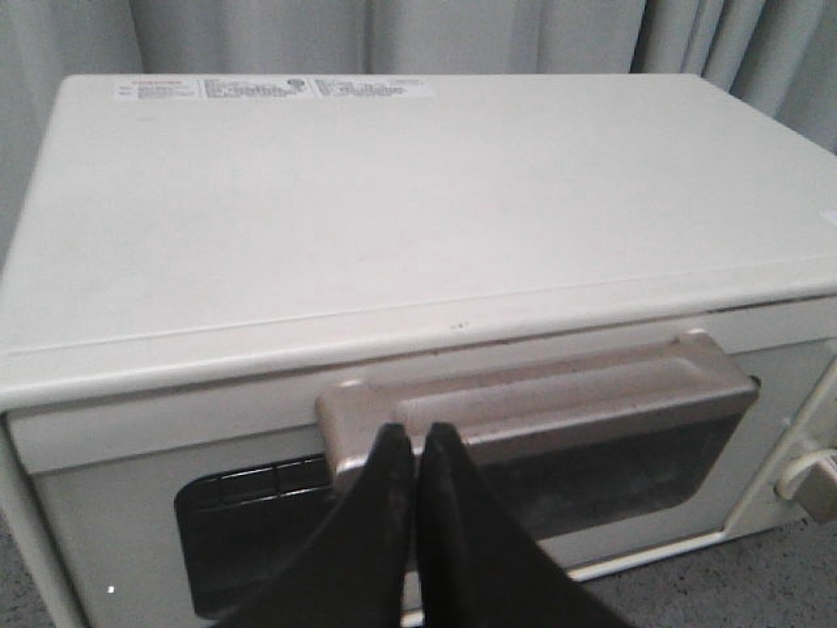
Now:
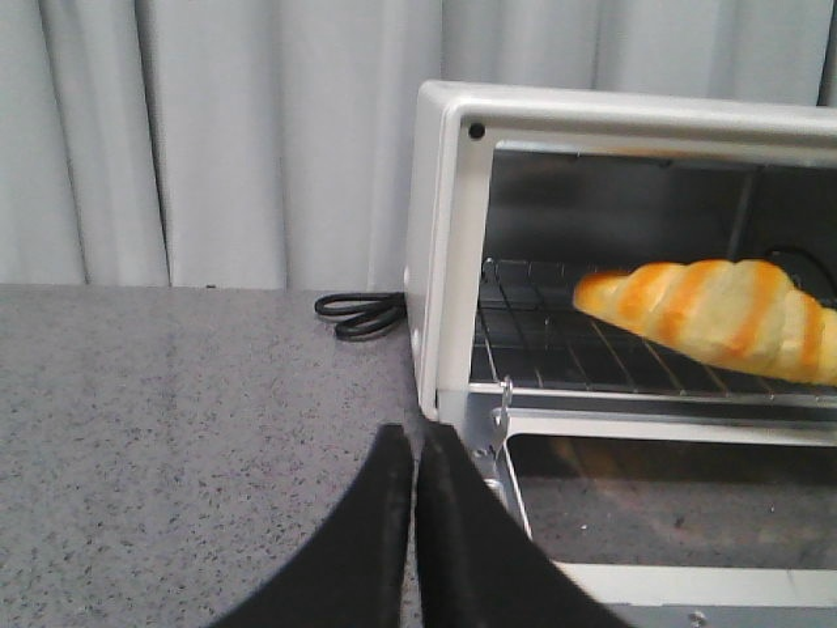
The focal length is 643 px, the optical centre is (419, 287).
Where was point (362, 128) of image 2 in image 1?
[19, 105]
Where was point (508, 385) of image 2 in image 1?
out of view
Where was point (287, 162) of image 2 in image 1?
out of view
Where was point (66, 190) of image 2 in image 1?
out of view
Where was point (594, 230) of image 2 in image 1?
hidden
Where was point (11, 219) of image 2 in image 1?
out of view
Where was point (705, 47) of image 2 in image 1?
out of view
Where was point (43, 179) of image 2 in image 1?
out of view
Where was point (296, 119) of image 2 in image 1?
out of view
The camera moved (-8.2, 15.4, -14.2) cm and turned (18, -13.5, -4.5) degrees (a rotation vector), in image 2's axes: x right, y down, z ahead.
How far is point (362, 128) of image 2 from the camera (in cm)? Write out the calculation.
Match in image 1: (19, 105)
Lens distortion: small
Corrected for the turn = (19, 105) rotated by (-18, 13.5, 4.5) degrees = (222, 299)
Shift in y = 299 - 128 = 171 px
Pixels from centre = 299 - 287 = 12 px
Depth = (focal length * move down - pixels from centre * move ahead) / shift = (643 * 15.4 - 12 * (-14.2)) / 171 = (9902.2 - (-170.4)) / 171 = 10072.6 / 171 = 58.9 cm
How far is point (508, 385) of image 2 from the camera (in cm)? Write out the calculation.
Match in image 1: out of view, so can't triangulate
Estimated depth ~ 35.0 cm
